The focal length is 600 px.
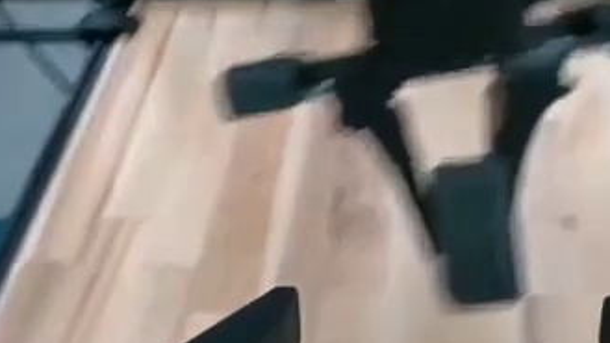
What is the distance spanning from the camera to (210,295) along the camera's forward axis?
0.425m

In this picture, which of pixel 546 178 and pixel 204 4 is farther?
pixel 204 4

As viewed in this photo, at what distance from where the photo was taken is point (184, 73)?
1.892ft

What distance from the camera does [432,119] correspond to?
0.495 metres

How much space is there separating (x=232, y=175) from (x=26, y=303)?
0.557 ft

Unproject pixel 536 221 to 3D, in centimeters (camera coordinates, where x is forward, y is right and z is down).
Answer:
(41.6, 16.9, 3.6)

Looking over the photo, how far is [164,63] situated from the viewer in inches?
23.17

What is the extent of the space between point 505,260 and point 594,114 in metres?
0.314

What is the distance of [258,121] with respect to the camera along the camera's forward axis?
20.60 inches

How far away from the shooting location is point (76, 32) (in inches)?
24.99

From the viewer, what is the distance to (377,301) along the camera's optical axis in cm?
40.0

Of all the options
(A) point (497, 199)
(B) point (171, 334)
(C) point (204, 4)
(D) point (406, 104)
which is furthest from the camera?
(C) point (204, 4)

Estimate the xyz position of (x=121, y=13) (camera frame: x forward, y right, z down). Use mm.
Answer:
(637, -177, -154)

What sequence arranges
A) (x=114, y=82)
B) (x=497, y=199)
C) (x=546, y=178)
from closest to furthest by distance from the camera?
(x=497, y=199), (x=546, y=178), (x=114, y=82)

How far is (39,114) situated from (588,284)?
5.404 ft

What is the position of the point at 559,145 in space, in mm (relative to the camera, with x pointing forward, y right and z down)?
(456, 202, -21)

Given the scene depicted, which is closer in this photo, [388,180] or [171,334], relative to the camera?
[171,334]

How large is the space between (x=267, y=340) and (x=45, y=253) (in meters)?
0.430

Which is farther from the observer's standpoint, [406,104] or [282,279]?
[406,104]

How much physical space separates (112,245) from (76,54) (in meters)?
0.244

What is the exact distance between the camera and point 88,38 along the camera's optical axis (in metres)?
0.631

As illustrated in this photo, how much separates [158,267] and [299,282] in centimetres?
10.4

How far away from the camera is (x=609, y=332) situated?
0.096 m
